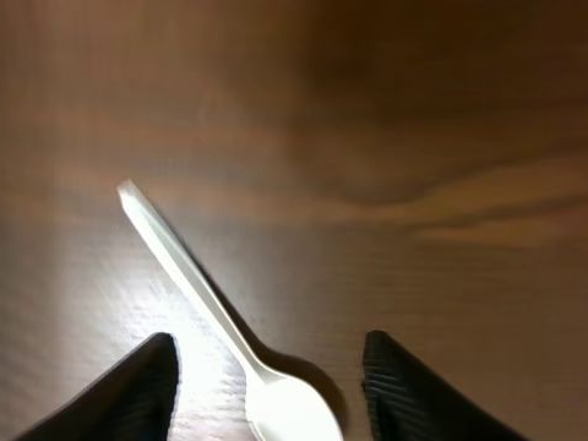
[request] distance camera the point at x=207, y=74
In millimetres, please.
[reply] About 157 millimetres.
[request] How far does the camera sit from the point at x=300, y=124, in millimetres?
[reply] Maybe 165 millimetres.
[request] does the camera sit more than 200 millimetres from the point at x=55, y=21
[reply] no
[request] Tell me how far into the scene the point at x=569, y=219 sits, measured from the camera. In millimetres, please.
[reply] Estimated at 184 millimetres.
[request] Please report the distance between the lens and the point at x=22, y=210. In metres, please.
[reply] About 0.165 metres from the camera.
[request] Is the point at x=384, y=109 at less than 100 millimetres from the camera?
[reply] no
